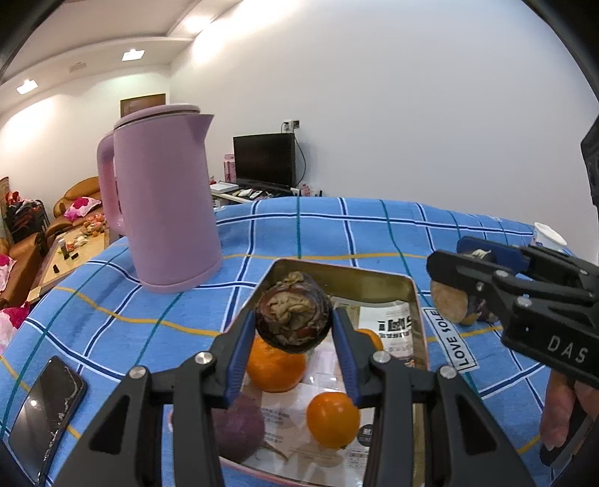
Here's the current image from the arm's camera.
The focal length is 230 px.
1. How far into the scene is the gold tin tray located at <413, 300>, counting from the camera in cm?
19.7
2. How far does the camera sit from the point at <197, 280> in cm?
28.1
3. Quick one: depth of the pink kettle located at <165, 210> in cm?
22.7
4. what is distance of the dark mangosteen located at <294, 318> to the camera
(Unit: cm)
11.1
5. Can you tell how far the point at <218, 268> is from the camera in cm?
31.5
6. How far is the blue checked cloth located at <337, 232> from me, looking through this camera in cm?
35.2
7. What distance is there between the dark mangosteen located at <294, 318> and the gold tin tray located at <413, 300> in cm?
14.4
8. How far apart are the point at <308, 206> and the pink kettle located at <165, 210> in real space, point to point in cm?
23.7
